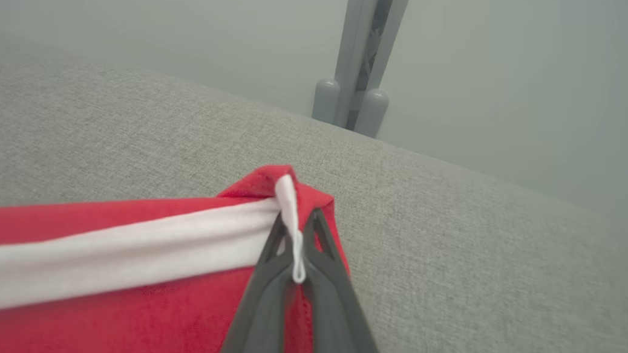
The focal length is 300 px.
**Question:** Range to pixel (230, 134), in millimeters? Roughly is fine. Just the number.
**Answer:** 176

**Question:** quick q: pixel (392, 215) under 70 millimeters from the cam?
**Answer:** no

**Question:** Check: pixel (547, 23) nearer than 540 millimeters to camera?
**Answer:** yes

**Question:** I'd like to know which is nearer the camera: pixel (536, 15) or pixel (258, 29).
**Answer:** pixel (536, 15)

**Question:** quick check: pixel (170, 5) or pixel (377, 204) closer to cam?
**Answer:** pixel (377, 204)

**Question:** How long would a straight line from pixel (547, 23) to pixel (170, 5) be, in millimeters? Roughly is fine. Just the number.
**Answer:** 517

